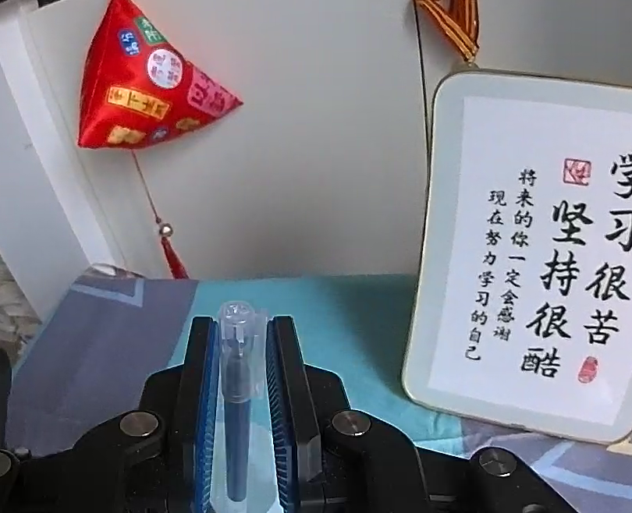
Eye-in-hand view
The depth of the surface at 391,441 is 0.079 m.
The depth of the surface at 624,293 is 0.268 m.
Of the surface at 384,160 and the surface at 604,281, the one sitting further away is the surface at 384,160.
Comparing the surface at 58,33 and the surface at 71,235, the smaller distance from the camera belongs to the surface at 58,33.
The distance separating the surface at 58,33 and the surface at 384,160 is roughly 0.480 m.
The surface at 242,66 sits 0.551 m from the camera.
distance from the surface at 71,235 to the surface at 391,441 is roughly 0.753 m
